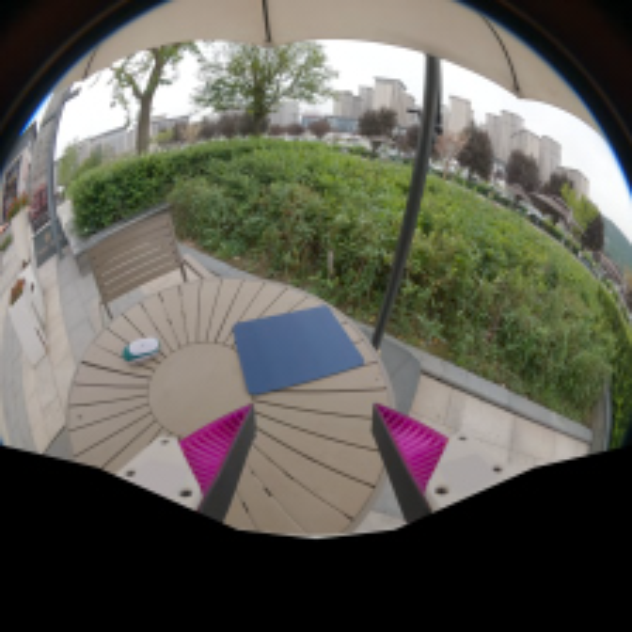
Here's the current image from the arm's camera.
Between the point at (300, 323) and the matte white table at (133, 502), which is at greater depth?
No matte white table in this image
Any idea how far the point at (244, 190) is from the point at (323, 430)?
Around 95.2 inches
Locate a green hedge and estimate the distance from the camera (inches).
(339, 213), 67.7 inches
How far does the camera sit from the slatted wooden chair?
Around 33.9 inches
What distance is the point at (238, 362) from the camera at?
Around 19.6 inches
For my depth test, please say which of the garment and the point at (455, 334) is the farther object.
Garment not visible
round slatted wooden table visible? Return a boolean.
True
